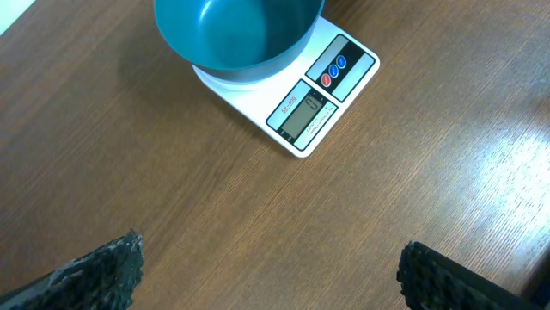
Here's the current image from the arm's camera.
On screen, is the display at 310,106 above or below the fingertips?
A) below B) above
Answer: B)
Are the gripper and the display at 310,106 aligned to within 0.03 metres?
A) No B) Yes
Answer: A)
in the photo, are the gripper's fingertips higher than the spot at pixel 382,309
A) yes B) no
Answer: A)
